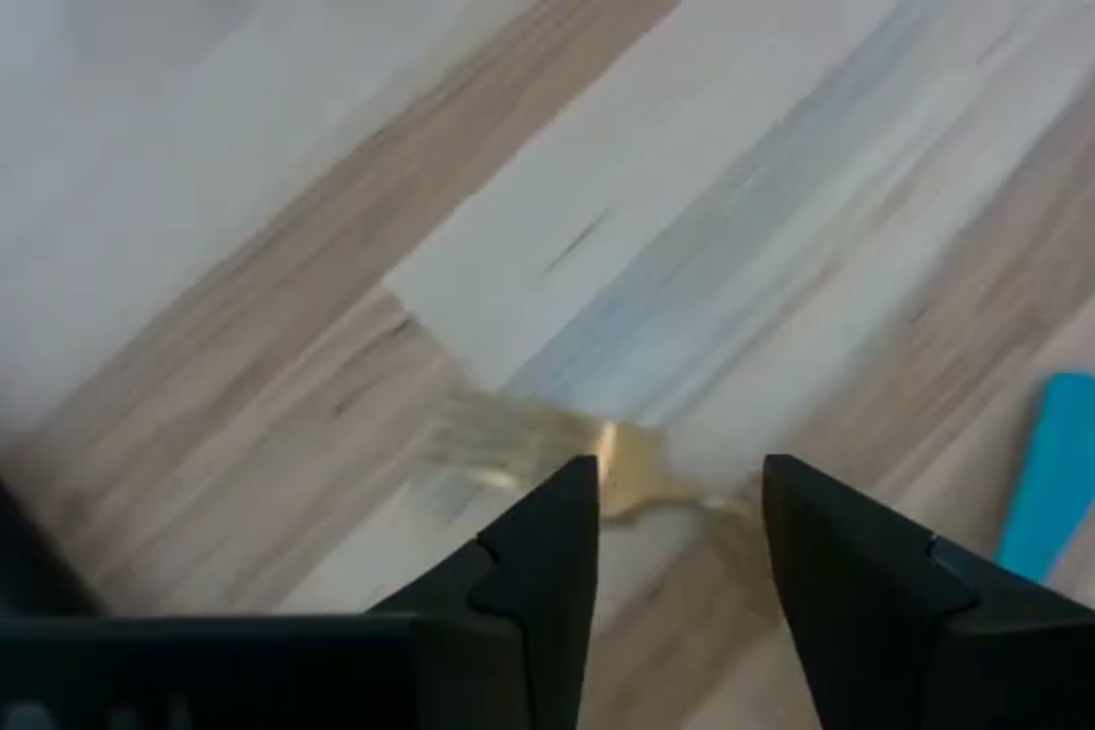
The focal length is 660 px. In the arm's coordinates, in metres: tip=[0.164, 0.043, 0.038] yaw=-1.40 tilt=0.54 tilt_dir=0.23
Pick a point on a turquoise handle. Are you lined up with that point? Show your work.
Turquoise handle: at (1077, 439)
Going straight down, the gripper lands at: (673, 489)
Error right in the picture ≈ 0.093 m
Error up in the picture ≈ 0.011 m
Picture right, in the arm's axes = (cos(yaw), sin(yaw)) = (cos(-1.40), sin(-1.40)) = (0.170, -0.985)
Picture up, in the arm's axes = (-sin(yaw), cos(yaw)) = (0.985, 0.170)
Move = error right × picture right + error up × picture up = 0.093 × (0.170, -0.985) + 0.011 × (0.985, 0.170) = (0.027, -0.090) m
Goal = tip + move = (0.164, 0.043) + (0.027, -0.090) = (0.191, -0.047) m
Distance to move = √(0.027² + (-0.090)²) = 0.094 m
Lined up (within 0.02 m)? 0.094 ≥ 0.02, so no
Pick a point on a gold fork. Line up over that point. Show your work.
Gold fork: at (505, 439)
Going straight down, the gripper lands at: (673, 489)
Error right in the picture ≈ -0.041 m
Error up in the picture ≈ 0.012 m
Picture right, in the arm's axes = (cos(yaw), sin(yaw)) = (cos(-1.40), sin(-1.40)) = (0.170, -0.985)
Picture up, in the arm's axes = (-sin(yaw), cos(yaw)) = (0.985, 0.170)
Move = error right × picture right + error up × picture up = -0.041 × (0.170, -0.985) + 0.012 × (0.985, 0.170) = (0.005, 0.042) m
Goal = tip + move = (0.164, 0.043) + (0.005, 0.042) = (0.169, 0.085) m
Distance to move = √(0.005² + 0.042²) = 0.042 m
Lined up before moving (within 0.02 m)? 0.042 ≥ 0.02, so no
